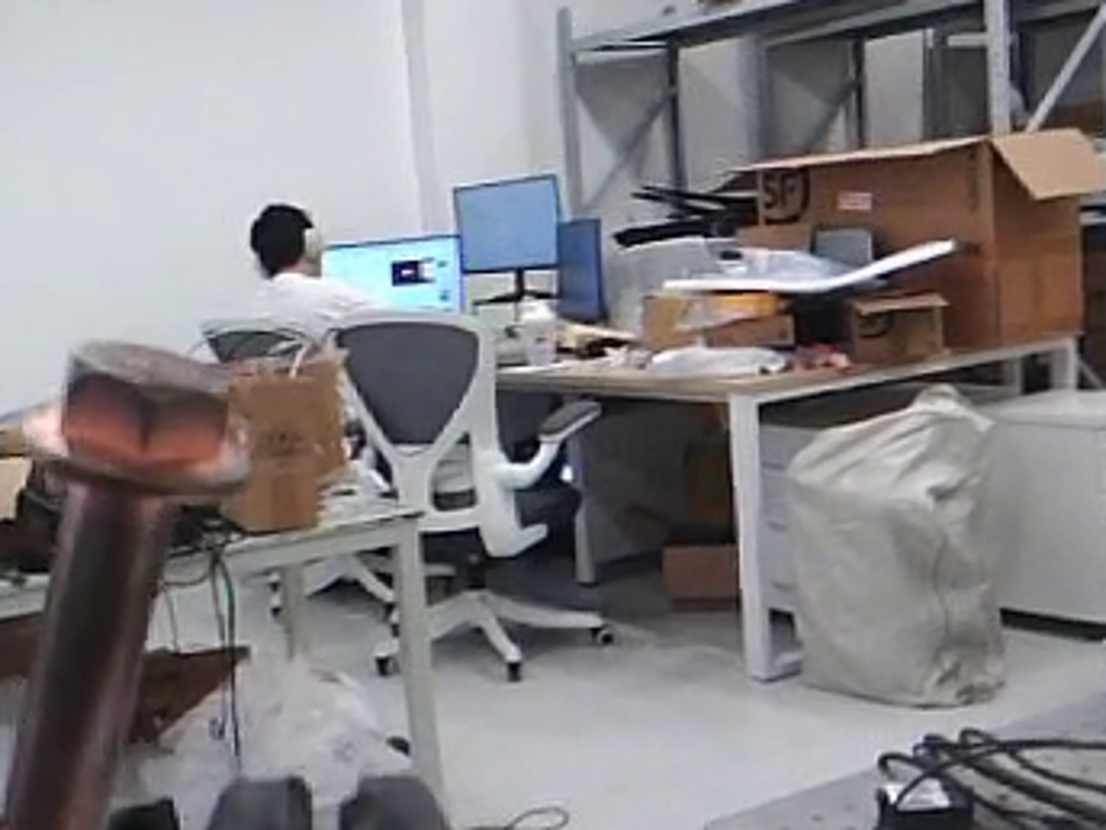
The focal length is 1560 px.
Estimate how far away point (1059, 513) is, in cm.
354.0
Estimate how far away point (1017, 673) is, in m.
3.483
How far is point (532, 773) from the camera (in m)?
3.147
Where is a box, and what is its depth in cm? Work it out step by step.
Position in the image: (1001, 197)
Edges: (929, 142), (953, 350)
Span in the image = sqrt((953 - 929)**2 + (350 - 142)**2) = 209 px
Actual span ~ 48.4 cm
Distance from the camera = focal length * actual span / span in the image = 1560 * 48.4 / 209 = 361.3 cm
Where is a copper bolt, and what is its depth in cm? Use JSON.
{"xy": [146, 439], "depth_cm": 13.5}
